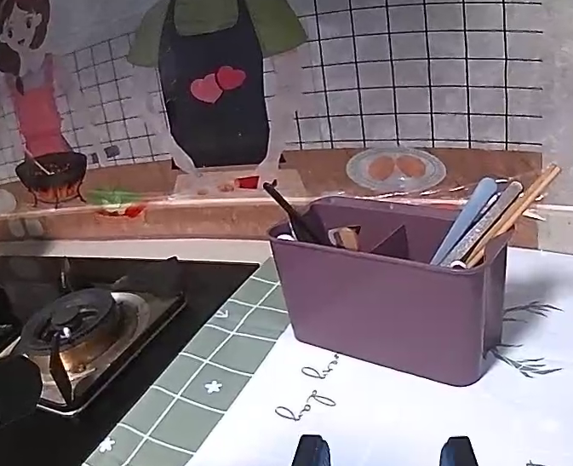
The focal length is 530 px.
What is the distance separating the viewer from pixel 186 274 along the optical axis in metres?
0.647

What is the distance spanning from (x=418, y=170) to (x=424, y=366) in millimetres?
267

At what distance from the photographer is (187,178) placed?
0.744 metres

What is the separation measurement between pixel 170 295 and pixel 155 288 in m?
0.019

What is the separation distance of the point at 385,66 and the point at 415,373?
1.100ft

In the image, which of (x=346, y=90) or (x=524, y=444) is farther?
(x=346, y=90)

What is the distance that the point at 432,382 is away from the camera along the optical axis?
0.389m

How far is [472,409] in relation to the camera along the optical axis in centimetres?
35.1

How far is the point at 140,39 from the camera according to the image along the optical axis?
0.682 m

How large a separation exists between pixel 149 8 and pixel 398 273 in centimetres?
52.2

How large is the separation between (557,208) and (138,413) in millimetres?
470

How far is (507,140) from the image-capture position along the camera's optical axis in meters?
0.521

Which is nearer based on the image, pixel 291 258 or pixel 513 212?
pixel 513 212

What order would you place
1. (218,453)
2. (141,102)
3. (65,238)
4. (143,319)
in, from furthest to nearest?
(65,238)
(141,102)
(143,319)
(218,453)

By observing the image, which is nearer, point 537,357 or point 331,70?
point 537,357

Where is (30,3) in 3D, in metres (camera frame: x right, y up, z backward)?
(-0.441, 0.393, -0.747)

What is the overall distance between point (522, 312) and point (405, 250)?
0.130 meters

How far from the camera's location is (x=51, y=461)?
1.240 ft

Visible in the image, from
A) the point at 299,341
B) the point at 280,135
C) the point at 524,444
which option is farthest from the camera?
the point at 280,135

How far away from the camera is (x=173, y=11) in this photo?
0.640 metres

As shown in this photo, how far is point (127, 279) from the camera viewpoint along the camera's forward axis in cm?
57.8

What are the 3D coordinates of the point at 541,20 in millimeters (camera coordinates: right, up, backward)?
(243, 226, -453)

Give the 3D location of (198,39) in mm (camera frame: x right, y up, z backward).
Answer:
(-120, 250, -642)
